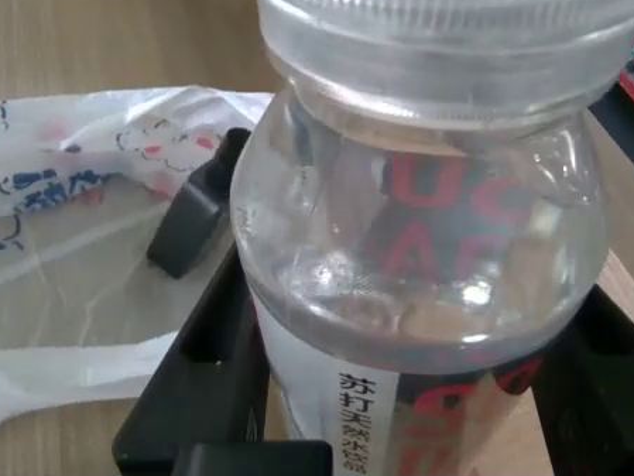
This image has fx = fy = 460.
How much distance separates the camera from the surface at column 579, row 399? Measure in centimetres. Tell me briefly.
The estimated depth of the surface at column 579, row 399 from the camera is 7.3 centimetres.
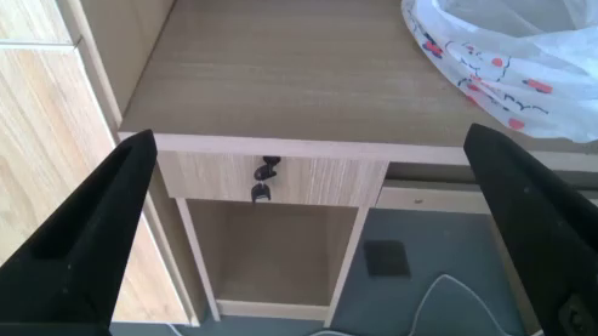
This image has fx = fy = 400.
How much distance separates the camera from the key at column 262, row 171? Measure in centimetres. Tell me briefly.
The estimated depth of the key at column 262, row 171 from the camera is 49.3 centimetres.
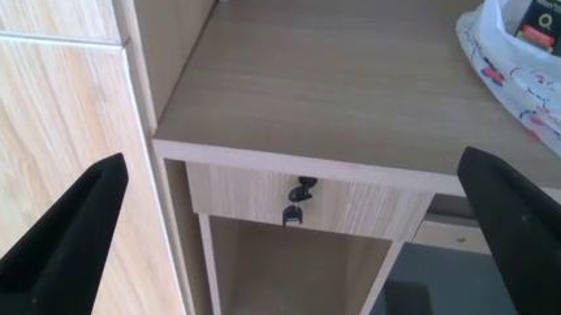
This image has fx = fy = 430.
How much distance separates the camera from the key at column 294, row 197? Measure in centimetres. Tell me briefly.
The estimated depth of the key at column 294, row 197 from the camera is 49.2 centimetres.
